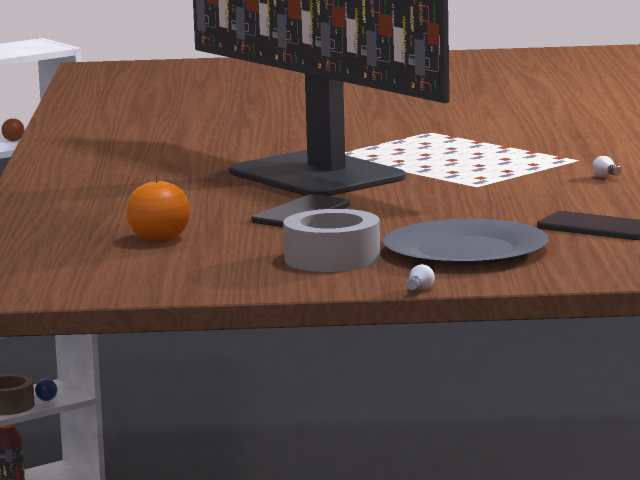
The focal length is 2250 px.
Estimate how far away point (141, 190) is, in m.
2.794
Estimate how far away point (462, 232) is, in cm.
279.0
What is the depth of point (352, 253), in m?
2.657
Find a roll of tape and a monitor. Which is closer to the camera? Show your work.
Roll of tape: at (332, 240), depth ≈ 264.8 cm
Monitor: at (330, 58), depth ≈ 306.0 cm
Depths: 264.8 < 306.0
Answer: roll of tape
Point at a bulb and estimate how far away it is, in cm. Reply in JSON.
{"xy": [420, 278], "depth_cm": 255.2}
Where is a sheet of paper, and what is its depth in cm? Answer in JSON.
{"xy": [457, 159], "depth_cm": 321.3}
